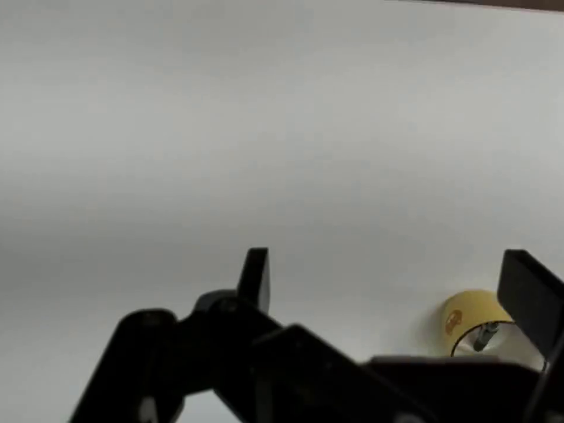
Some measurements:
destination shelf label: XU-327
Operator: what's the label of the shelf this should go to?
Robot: XU-327
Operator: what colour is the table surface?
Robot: the table surface is a pale grey or white.
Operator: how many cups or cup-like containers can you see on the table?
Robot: just one
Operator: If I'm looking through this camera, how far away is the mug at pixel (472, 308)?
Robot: 46.2 centimeters
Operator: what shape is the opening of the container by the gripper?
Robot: its opening is round.
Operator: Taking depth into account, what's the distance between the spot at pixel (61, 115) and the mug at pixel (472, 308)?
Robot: 50.7 centimeters
